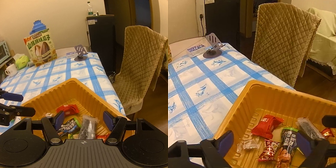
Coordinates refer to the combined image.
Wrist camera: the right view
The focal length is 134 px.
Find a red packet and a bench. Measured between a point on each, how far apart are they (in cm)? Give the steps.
Red packet: pixel (267, 126), depth ≈ 27.6 cm
Bench: pixel (179, 94), depth ≈ 35.2 cm
Gap across the image ≈ 28.0 cm
Depth gap = 35.2 − 27.6 = 7.6 cm
Straight-line distance = √(gap across the image² + depth gap²) = √(28.0² + 7.6²) = 29.0 cm
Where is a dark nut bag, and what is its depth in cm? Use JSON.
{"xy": [287, 144], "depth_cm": 25.2}
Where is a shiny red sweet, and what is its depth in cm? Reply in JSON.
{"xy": [327, 132], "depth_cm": 28.3}
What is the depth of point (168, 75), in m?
0.41
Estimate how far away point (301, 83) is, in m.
1.68
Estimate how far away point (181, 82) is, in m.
0.39
